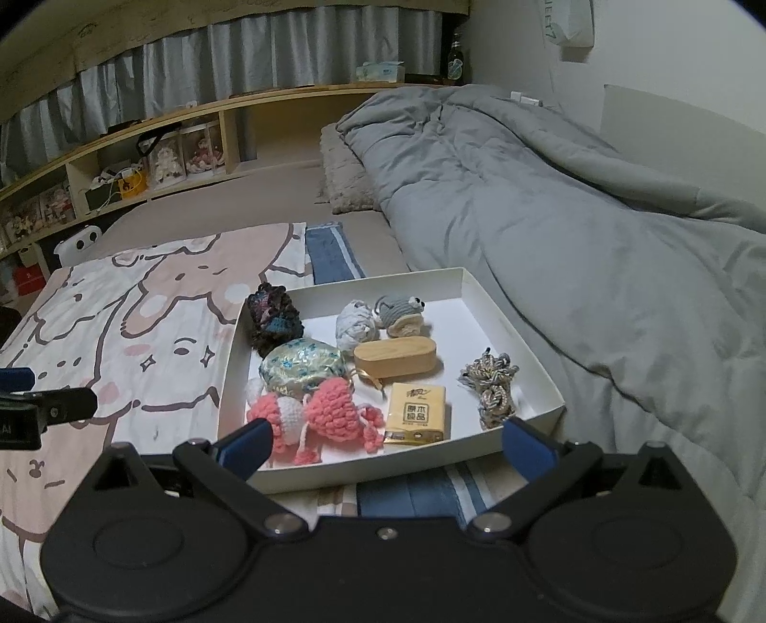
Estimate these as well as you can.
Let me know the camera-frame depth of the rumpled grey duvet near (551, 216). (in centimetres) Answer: The depth is 44.6 cm.
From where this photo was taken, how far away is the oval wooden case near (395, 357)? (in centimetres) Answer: About 37.6 cm.
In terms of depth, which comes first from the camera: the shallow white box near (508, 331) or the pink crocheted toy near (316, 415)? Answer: Should be the pink crocheted toy.
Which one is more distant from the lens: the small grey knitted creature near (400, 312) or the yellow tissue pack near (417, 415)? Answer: The small grey knitted creature lies farther out.
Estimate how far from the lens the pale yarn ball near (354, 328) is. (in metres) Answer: Depth: 0.406 m.
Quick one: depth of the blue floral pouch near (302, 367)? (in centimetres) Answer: I'd estimate 37.2 cm.
